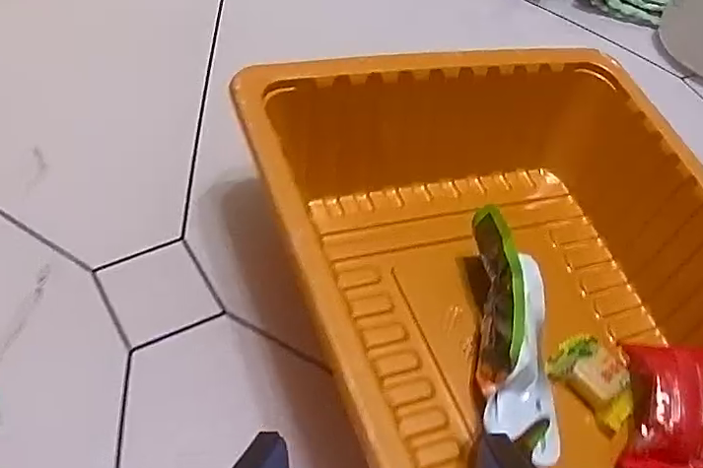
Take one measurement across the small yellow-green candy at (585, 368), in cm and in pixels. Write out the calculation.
Real span ≈ 4.5 cm
Edges: (560, 344), (631, 412)
Apparent span = √((631 − 560)² + (412 − 344)²) = 98 px
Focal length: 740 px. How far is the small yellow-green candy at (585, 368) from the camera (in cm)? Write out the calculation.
Depth = focal length × real span ÷ apparent span = 740 × 4.5 ÷ 98 = 34.0 cm
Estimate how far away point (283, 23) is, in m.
0.449
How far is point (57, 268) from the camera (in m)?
0.304
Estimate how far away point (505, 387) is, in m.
0.276
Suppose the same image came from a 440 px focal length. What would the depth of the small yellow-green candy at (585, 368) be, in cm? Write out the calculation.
Depth = focal length × real span ÷ apparent span = 440 × 4.5 ÷ 98 = 20.2 cm
